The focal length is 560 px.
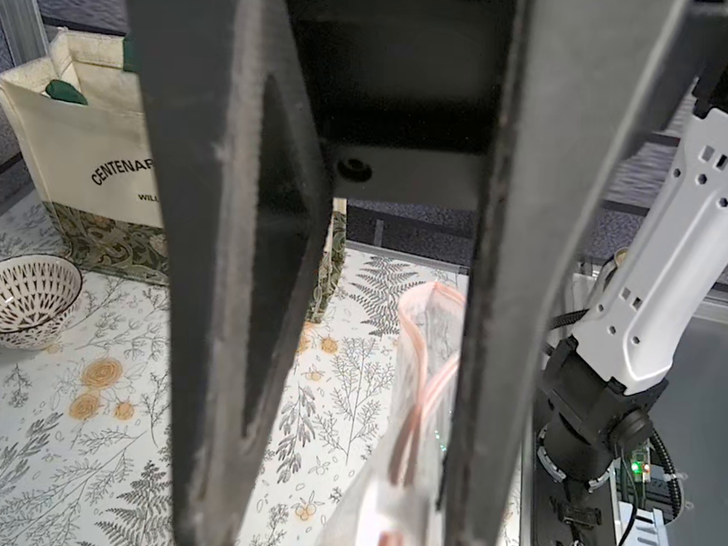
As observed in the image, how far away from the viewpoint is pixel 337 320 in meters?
0.662

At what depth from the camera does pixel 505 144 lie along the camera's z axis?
70 millimetres

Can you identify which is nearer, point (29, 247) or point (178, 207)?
point (178, 207)

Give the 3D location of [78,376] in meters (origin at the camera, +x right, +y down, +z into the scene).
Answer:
(-0.294, 0.100, 0.570)

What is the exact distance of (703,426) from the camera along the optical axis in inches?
23.43

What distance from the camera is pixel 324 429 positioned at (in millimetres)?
550

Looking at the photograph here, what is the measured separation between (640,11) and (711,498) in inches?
23.65

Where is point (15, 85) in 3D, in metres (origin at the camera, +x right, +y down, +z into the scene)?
(-0.335, -0.168, 0.535)

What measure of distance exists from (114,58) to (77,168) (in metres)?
0.128

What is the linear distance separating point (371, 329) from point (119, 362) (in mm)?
278

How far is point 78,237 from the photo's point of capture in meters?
0.670

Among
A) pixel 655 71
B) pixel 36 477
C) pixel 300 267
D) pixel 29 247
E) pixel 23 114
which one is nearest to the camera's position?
pixel 655 71

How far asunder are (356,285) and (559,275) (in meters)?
0.642

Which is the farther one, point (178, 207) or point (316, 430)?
point (316, 430)

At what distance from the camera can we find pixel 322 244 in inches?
4.69

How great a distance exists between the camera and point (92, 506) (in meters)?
0.474

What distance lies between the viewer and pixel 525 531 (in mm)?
494
